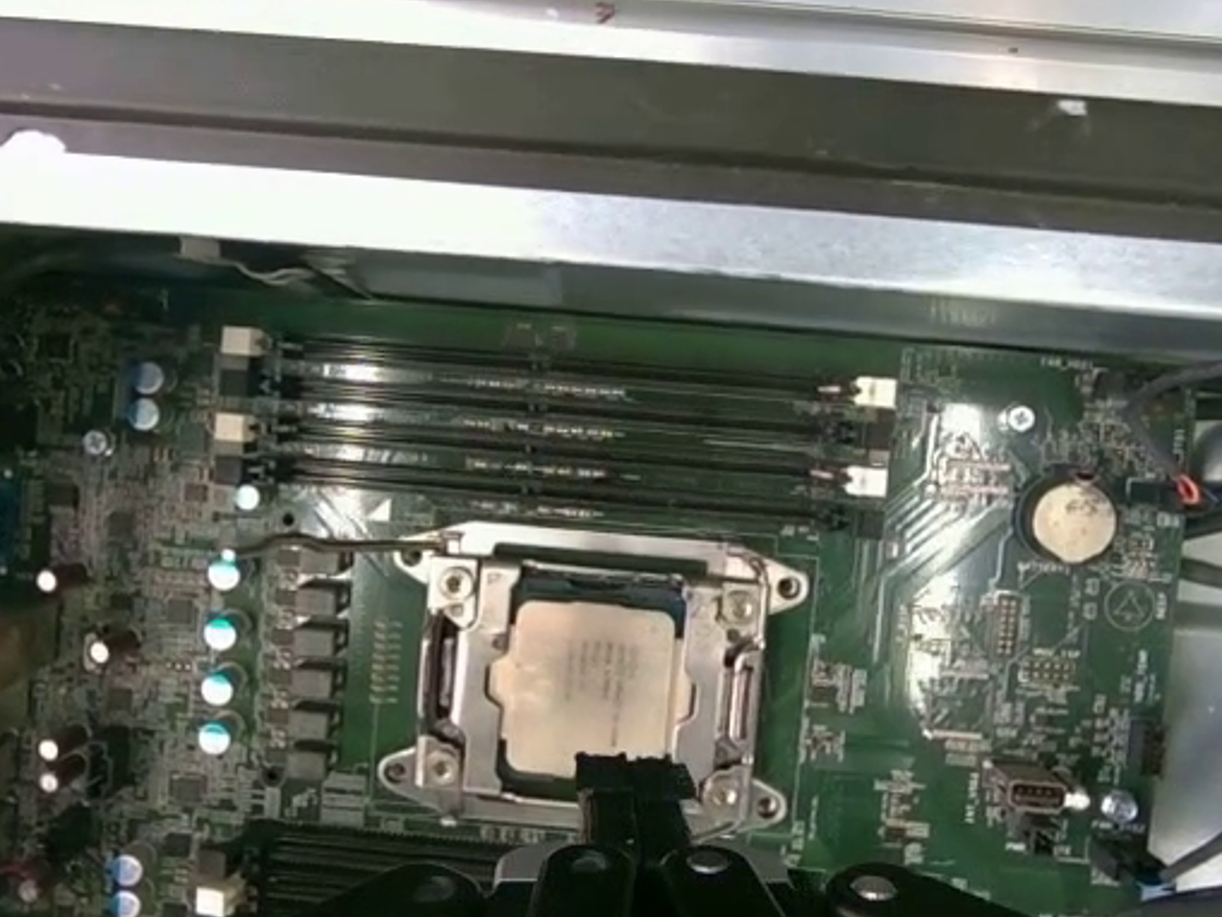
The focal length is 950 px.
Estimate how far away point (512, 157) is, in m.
0.087
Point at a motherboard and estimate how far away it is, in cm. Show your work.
Location: (370, 560)
Edge pixels: (58, 640), (1170, 640)
Size in pixels = 1170 - 58 = 1112 px
Actual size: about 28.5 cm
Depth = focal length * actual size / size in pixels = 950 * 28.5 / 1112 = 24.3 cm
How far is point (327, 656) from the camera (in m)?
0.242
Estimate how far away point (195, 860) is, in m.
0.247
